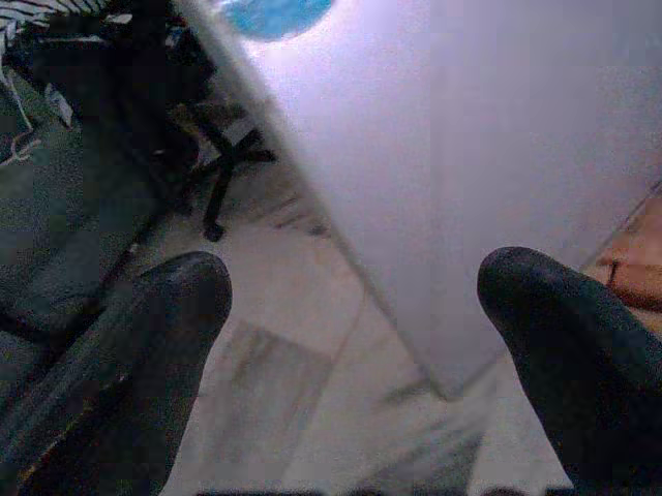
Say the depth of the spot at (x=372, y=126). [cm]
Around 27.4 cm.
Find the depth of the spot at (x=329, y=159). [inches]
Around 10.5 in.
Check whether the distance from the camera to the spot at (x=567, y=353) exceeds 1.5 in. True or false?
True
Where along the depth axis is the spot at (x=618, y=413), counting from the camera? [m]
Maybe 0.061 m.
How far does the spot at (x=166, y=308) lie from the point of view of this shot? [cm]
About 7.3 cm from the camera.
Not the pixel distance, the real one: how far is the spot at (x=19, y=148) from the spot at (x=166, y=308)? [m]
I get 1.338 m.
